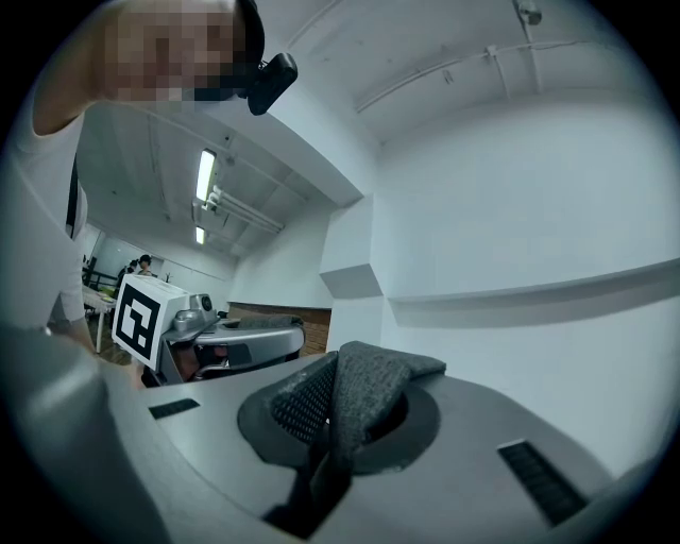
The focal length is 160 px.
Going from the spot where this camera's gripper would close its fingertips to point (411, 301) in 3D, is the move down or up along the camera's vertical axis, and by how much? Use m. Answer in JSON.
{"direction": "down", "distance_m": 0.098}

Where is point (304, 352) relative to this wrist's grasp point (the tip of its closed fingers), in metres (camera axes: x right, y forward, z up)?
(-0.365, 1.330, -0.702)

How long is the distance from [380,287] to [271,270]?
78.99 inches

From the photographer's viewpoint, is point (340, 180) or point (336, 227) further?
point (336, 227)

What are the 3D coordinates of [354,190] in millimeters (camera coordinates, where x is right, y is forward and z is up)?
(73, 963, 538)

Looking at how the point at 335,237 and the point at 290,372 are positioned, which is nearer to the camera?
the point at 290,372

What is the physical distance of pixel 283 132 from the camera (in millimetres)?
626

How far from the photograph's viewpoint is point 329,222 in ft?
3.833

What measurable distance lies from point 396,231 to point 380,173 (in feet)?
2.192

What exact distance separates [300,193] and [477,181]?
2.231 m

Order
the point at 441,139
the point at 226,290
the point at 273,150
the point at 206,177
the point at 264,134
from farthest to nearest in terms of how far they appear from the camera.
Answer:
the point at 226,290 > the point at 206,177 > the point at 441,139 > the point at 273,150 > the point at 264,134

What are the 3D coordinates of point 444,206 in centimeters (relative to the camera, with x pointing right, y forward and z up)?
(56.3, 76.3, 37.4)

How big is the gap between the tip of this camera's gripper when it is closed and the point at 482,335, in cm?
84.2

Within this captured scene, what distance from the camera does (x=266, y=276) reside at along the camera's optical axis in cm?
243.0

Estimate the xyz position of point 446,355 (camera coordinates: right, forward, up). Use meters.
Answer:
(0.515, 0.664, -0.404)

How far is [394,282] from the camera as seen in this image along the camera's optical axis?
84.4 cm

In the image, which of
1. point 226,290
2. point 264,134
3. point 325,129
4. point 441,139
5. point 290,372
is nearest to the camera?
point 290,372

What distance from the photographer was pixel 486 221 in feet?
1.923

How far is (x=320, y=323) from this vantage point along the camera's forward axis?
1409 mm

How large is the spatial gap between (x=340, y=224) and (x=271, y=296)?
4.897 ft

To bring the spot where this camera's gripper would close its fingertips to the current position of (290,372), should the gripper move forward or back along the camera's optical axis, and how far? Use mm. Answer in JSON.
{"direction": "back", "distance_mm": 31}

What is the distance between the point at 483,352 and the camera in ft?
1.801

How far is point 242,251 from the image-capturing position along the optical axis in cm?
463.9

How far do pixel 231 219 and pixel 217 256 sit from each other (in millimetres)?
2684

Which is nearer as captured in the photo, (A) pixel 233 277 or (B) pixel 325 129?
(B) pixel 325 129

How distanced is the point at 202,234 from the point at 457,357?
5591 millimetres

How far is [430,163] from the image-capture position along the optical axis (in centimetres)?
90.6
